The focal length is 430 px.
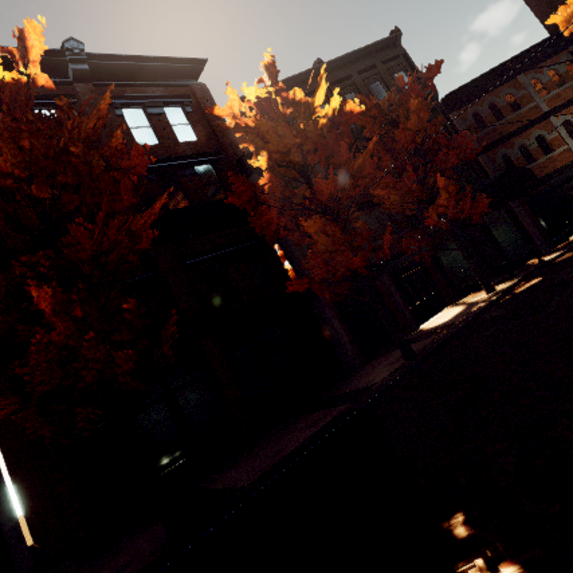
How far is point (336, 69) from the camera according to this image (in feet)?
74.1

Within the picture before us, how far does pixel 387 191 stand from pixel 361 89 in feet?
28.2

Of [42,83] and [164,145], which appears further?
[164,145]

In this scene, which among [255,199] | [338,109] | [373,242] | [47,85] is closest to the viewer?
[47,85]

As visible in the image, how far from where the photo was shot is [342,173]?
41.4ft

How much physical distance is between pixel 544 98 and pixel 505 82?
213 cm

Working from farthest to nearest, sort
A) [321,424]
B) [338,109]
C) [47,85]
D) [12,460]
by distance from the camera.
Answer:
[12,460] → [338,109] → [321,424] → [47,85]

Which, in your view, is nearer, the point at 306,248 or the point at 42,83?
the point at 42,83

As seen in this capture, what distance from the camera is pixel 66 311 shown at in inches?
303

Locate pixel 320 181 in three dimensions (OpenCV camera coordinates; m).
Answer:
(0.97, -3.08, 12.29)

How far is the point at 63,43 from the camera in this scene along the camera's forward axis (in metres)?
14.5

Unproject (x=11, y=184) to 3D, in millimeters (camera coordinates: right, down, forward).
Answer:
(-5352, -2002, 8020)

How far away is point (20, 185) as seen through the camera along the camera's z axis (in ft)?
26.5

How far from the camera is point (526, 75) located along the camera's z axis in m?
22.6

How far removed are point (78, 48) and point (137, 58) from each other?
94.2 inches

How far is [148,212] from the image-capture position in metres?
9.37

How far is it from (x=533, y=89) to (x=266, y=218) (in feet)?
60.7

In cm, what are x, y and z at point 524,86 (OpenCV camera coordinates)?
(1271, -1076, 2254)

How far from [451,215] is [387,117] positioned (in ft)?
16.0

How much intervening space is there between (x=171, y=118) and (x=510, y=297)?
1487 centimetres

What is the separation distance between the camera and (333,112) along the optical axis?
1347cm

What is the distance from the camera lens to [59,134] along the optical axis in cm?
867
